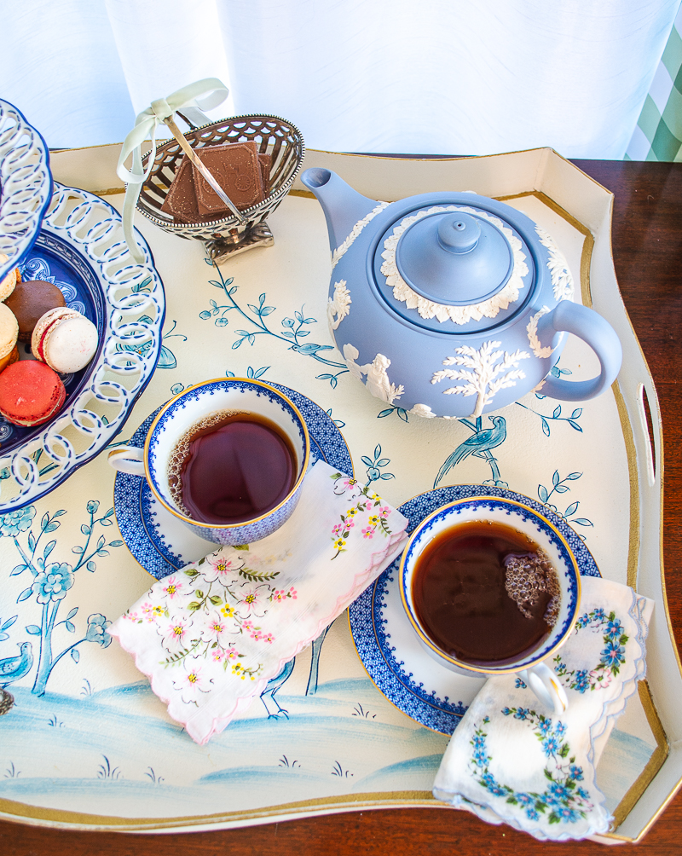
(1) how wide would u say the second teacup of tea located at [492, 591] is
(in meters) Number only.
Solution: 0.091
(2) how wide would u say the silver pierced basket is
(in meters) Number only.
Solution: 0.117
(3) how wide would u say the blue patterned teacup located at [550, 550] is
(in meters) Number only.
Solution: 0.089
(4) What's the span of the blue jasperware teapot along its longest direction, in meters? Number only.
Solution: 0.200
